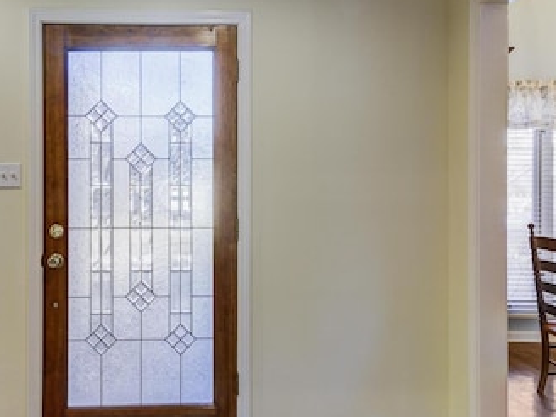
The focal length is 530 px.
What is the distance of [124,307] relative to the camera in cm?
260

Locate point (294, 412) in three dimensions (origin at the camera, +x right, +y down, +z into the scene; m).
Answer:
(0.07, 1.01, 2.69)

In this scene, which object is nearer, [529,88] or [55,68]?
[55,68]

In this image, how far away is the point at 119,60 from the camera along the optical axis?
2523 millimetres

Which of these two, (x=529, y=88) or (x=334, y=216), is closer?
(x=334, y=216)

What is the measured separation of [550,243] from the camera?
343cm

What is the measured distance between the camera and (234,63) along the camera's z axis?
2567mm

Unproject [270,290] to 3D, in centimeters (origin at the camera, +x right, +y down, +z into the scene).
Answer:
(-5, 41, 265)

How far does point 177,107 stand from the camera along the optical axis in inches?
101

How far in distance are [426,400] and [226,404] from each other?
1.00 metres

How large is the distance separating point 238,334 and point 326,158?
0.98 m

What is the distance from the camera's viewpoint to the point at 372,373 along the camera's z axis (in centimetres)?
273

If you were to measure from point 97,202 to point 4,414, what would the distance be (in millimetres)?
1120

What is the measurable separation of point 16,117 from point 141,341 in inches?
49.6

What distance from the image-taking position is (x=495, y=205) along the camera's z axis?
2.45 m

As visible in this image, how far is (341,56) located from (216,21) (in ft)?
2.12

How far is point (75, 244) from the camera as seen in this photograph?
2.54 m

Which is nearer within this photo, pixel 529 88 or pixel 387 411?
pixel 387 411

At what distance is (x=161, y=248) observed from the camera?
8.54 feet

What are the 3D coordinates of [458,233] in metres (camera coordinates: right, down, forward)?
(0.86, 0.12, 2.65)

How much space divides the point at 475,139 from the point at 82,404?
88.6 inches
